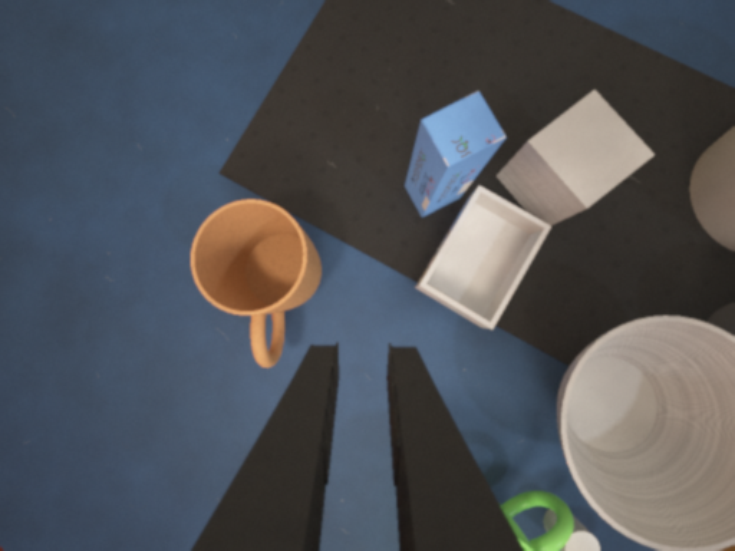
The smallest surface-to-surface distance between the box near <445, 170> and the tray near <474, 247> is 7 mm.
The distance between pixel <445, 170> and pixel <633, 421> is 265 mm.
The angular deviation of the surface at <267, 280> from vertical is 90°.
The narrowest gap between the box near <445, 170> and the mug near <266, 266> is 96 mm.
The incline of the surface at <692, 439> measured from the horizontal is 60°.
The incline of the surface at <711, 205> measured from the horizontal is 75°.
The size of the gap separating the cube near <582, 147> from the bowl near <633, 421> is 83 mm.
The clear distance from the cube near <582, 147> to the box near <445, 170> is 40 mm.
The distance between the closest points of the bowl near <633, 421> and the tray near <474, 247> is 58 mm.
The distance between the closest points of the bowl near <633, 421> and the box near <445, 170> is 141 mm.
